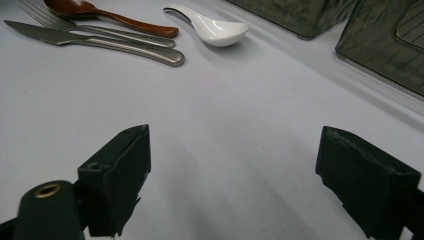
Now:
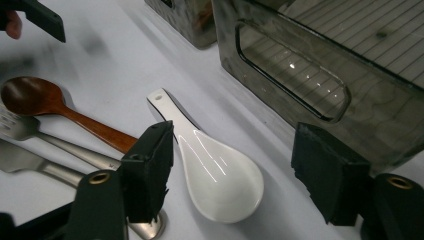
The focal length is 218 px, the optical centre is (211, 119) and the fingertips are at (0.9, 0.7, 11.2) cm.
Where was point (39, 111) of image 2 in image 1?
[78, 11]
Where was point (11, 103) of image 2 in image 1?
[54, 5]
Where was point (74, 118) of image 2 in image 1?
[108, 14]
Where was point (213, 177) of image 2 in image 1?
[214, 31]
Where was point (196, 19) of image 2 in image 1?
out of view
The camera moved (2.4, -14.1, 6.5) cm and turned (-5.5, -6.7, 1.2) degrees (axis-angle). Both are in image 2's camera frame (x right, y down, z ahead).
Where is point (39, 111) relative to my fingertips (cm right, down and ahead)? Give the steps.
Same point in image 1: (78, 11)
Lens distortion: small
Corrected for the turn = (78, 11) rotated by (5.5, 6.7, -1.2) degrees = (103, -6)
Shift in y = -6 - 111 = -117 px
Pixels from centre = -6 - 119 = -125 px
Depth = (focal length × move down - pixels from centre × move ahead) / shift = (218 × (-14.1) - (-125) × 6.5) / (-117) = (-3073.8 - (-812.5)) / (-117) = -2261.3 / (-117) = 19.3 cm
Right of the camera ≈ -15.4 cm
Down from the camera ≈ -0.8 cm
Offset = (right, down, depth) - fingertips = (-15.4, -0.8, 19.3) - (0.9, 0.7, 11.2) = (-16.3, -1.5, 8.1) cm
Between the fingers? no
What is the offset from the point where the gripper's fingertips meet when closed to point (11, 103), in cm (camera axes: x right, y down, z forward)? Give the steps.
Same point in image 1: (54, 5)
Lens distortion: small
Corrected for the turn = (54, 5) rotated by (5.5, 6.7, -1.2) degrees = (80, -10)
Shift in y = -10 - 103 = -113 px
Pixels from centre = -10 - 119 = -129 px
Depth = (focal length × move down - pixels from centre × move ahead) / shift = (218 × (-14.1) - (-129) × 6.5) / (-113) = (-3073.8 - (-838.5)) / (-113) = -2235.3 / (-113) = 19.8 cm
Right of the camera ≈ -18.4 cm
Down from the camera ≈ -1.5 cm
Offset = (right, down, depth) - fingertips = (-18.4, -1.5, 19.8) - (0.9, 0.7, 11.2) = (-19.3, -2.2, 8.6) cm
Between the fingers? no
